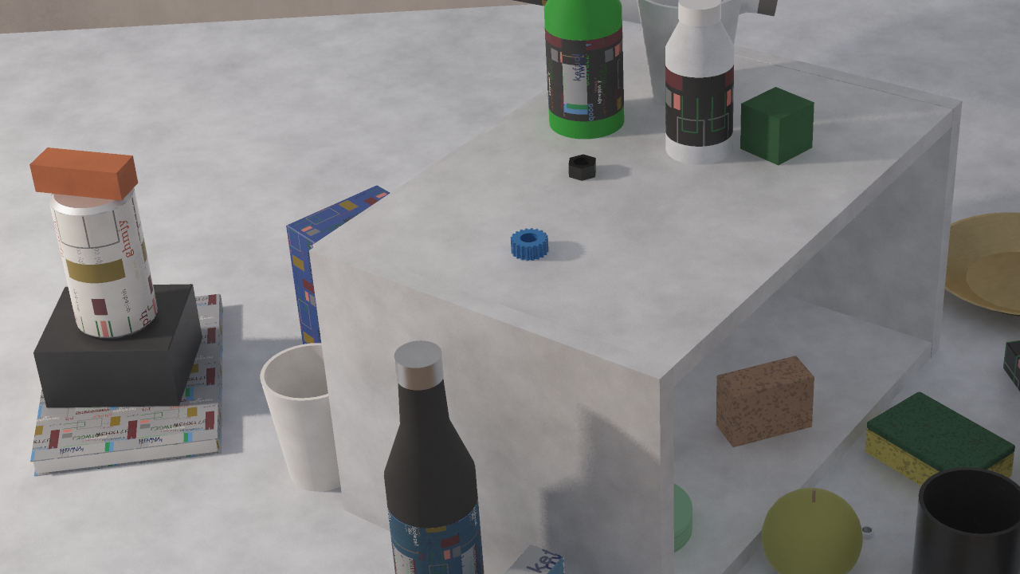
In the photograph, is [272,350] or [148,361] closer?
[148,361]

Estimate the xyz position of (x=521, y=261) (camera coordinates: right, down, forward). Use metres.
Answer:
(0.008, -0.017, 1.194)

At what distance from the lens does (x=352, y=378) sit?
4.129ft

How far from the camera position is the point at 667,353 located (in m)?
1.093

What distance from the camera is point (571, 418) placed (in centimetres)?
113.6

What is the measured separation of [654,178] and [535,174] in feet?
0.287

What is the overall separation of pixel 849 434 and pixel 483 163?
352mm

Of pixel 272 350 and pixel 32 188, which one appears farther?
pixel 32 188

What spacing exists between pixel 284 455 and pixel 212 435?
79 millimetres

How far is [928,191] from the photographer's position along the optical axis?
139.3 cm

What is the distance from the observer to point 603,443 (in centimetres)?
112.9

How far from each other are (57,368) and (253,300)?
0.224m

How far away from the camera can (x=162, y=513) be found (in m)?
1.352

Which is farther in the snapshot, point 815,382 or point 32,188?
point 32,188

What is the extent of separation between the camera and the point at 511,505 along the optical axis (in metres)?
1.216

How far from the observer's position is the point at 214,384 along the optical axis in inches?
57.68

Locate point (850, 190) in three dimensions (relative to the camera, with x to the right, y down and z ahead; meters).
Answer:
(0.241, -0.068, 1.250)
